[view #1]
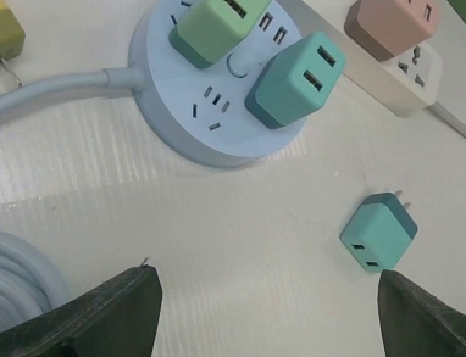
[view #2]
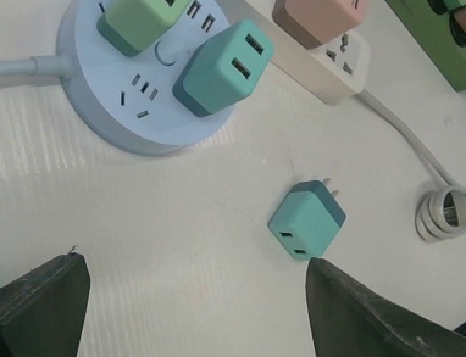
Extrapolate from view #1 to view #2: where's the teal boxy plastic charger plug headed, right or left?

left

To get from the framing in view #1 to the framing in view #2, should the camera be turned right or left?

right

